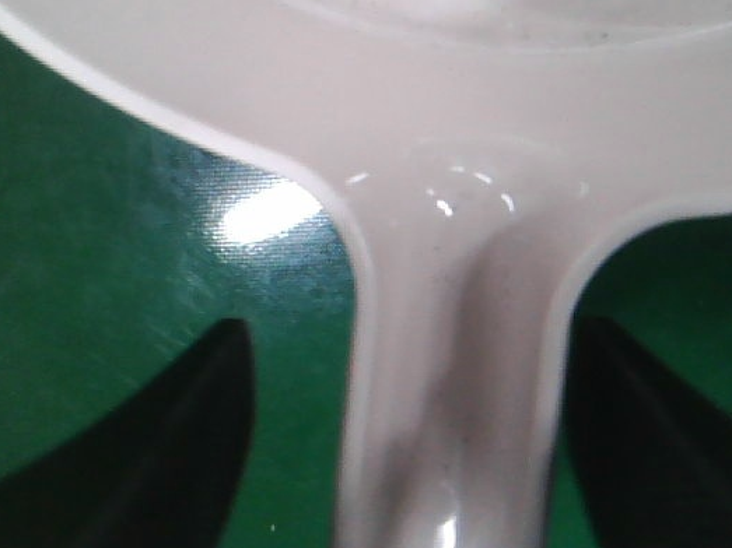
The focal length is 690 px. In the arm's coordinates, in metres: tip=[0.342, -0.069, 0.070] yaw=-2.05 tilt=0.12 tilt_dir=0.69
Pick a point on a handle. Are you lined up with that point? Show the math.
Handle: pixel (455, 418)
Going straight down, the gripper lands at: (415, 364)
Offset right in the picture ≈ 0.008 m
Offset up in the picture ≈ 0.006 m (measured parallel to the ground, though from here the point appears below the landing spot)
Picture right, in the arm's axes = (cos(yaw), sin(yaw)) = (cos(-2.05), sin(-2.05)) = (-0.461, -0.887)
Picture up, in the arm's axes = (-sin(yaw), cos(yaw)) = (0.887, -0.461)
Move = offset right · picture right + offset up · picture up = 0.008 · (-0.461, -0.887) + 0.006 · (0.887, -0.461) = (0.002, -0.010) m
New position = tip + move = (0.342, -0.069) + (0.002, -0.010) = (0.344, -0.079) m
Length of the move = √(0.002² + (-0.010)²) = 0.010 m
Lined up (within 0.02 m)? 0.010 < 0.02, so yes
